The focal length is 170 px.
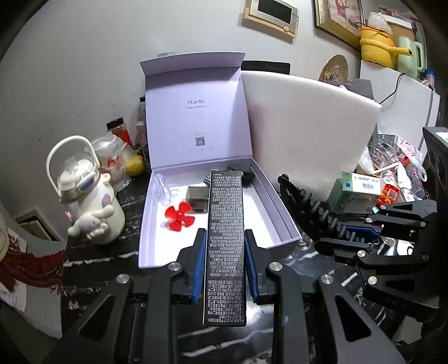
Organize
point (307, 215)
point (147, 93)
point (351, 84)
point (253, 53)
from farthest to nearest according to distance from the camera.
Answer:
1. point (253, 53)
2. point (351, 84)
3. point (147, 93)
4. point (307, 215)

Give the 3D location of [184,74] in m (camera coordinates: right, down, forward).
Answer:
(-0.086, -0.260, 0.320)

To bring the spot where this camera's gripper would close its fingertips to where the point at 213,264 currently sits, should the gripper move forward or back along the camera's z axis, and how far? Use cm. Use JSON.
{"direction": "back", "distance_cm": 2.9}

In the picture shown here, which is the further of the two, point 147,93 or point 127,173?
point 127,173

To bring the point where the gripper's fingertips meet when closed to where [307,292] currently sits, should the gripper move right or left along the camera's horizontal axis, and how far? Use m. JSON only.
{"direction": "right", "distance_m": 0.040}

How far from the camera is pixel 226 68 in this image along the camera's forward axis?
1.088 ft

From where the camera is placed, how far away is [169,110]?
32.9cm

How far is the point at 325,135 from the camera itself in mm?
260

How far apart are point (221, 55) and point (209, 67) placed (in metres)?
0.050

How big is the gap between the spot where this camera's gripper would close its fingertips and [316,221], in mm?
82

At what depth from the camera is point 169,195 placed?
1.173ft

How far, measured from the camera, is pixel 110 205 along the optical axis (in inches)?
8.59

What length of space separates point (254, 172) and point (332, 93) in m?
0.231

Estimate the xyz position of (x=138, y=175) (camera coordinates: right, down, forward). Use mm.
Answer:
(-229, -39, 422)

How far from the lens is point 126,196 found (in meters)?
0.369

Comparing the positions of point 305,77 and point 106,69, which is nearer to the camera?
point 106,69

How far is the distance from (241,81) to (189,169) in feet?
0.780

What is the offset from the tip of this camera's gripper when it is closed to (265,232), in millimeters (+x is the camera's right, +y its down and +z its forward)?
(74, 42, 161)

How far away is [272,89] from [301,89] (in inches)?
2.33

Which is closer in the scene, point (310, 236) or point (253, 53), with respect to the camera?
point (310, 236)

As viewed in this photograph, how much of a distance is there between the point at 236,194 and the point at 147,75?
0.367 meters

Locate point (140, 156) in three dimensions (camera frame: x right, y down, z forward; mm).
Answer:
(-221, -87, 417)

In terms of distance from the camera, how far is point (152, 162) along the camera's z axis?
344 millimetres

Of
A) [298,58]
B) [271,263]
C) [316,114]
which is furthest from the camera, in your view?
[298,58]

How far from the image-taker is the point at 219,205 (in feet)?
0.412

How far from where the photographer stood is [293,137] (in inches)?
11.76

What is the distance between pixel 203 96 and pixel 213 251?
1.104 feet
